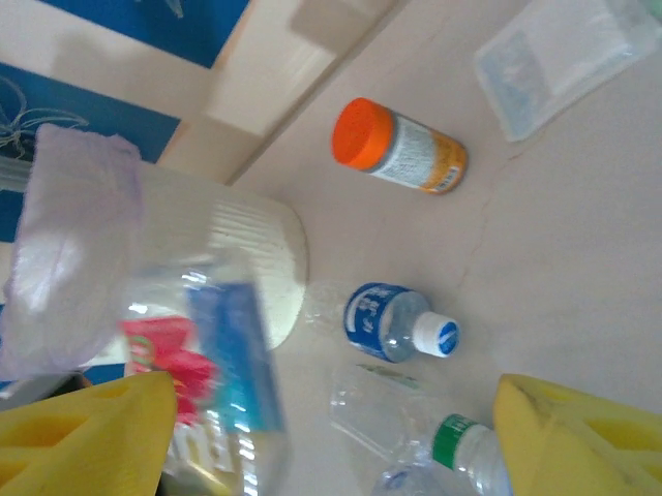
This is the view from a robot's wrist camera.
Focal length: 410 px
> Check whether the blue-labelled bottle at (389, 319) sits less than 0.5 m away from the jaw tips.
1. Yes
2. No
1. Yes
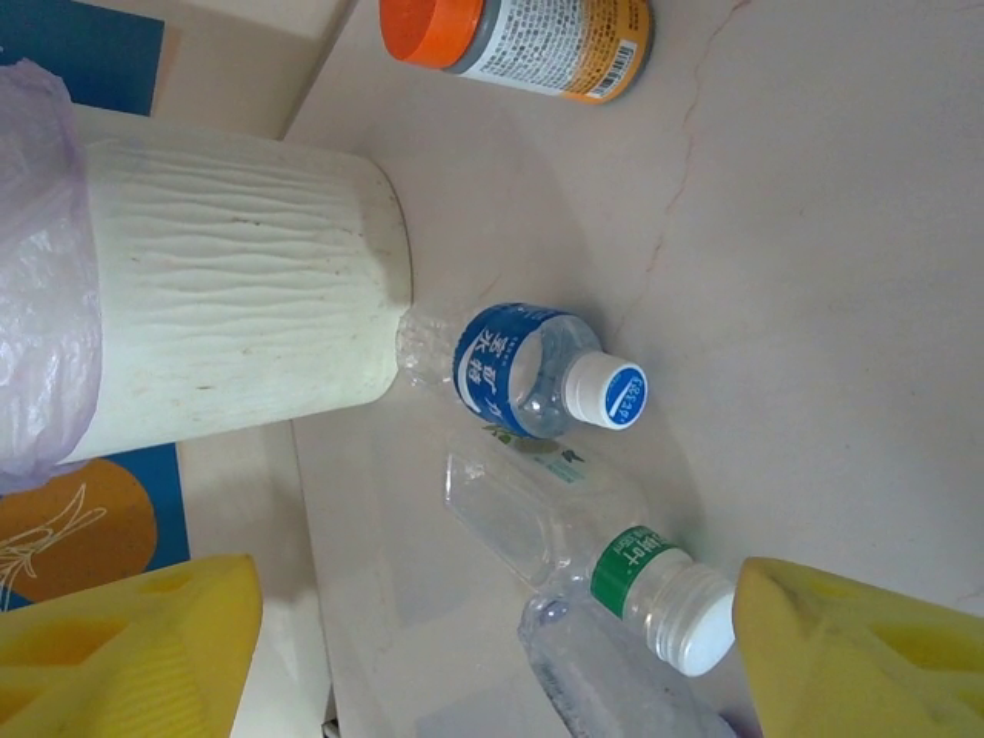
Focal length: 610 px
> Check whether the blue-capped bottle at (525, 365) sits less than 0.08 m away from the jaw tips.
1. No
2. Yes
1. No
